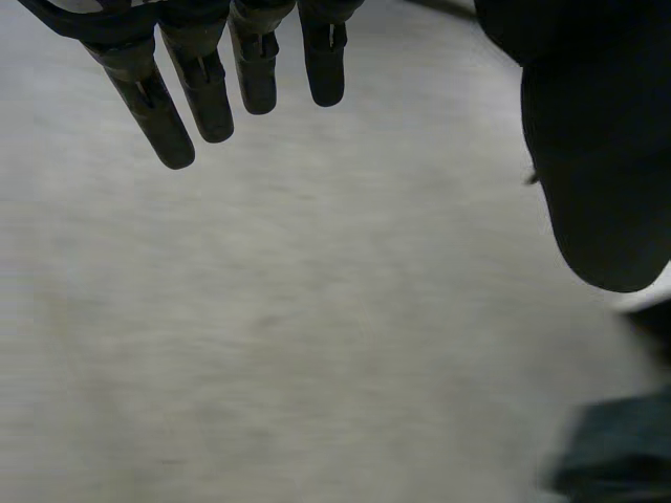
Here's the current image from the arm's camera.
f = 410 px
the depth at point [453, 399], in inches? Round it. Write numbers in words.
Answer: thirty-five inches
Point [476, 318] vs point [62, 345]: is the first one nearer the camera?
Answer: no
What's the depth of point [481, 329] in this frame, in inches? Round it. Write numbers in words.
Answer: forty-two inches
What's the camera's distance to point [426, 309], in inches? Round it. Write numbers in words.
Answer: thirty-nine inches
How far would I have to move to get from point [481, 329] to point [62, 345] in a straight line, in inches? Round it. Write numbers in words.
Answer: thirty-six inches
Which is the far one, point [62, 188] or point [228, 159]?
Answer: point [228, 159]
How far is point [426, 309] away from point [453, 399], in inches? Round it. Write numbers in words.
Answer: eight inches
